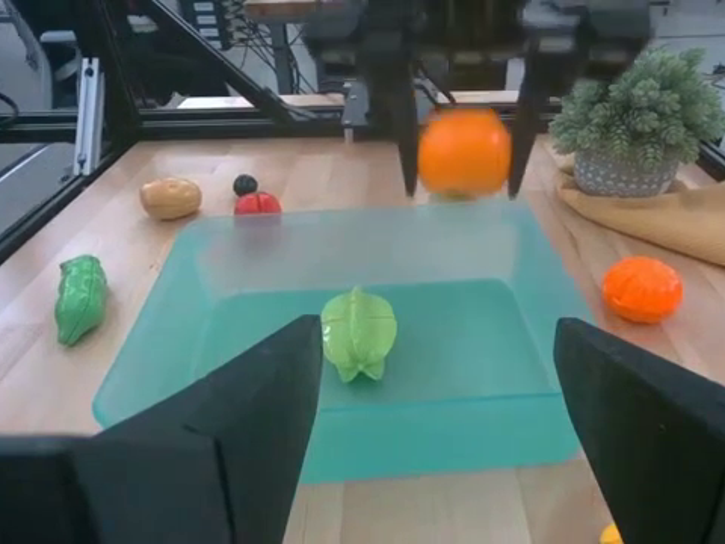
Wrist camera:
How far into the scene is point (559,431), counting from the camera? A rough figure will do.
About 239 millimetres.
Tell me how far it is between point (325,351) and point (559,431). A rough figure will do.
Straight line: 145 millimetres.
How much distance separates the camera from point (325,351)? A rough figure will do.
Roughly 312 millimetres.
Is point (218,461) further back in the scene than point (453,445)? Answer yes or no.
No.
